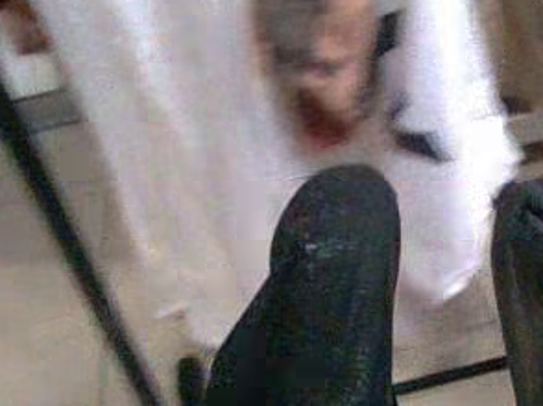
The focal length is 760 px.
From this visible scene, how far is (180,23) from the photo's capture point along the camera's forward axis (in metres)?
0.468

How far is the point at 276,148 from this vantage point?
511 millimetres

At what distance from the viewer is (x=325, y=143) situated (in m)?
0.475

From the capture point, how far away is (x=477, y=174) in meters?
0.441

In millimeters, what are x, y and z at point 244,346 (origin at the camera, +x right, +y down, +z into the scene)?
(-2, 14, 74)

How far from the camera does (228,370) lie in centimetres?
7.3

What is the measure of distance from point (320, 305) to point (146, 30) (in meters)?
0.444

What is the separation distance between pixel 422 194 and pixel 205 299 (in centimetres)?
23.5

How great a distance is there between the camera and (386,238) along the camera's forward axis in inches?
3.13

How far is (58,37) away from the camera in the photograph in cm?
55.0

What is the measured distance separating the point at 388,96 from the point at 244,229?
0.567 ft

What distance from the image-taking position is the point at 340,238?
7.7cm

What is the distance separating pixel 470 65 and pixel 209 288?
0.290 meters

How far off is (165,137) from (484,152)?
226 millimetres

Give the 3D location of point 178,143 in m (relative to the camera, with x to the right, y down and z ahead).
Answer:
(-0.062, -0.042, 0.535)

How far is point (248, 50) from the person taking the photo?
441 mm

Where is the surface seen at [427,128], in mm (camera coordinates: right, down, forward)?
(91, -43, 426)
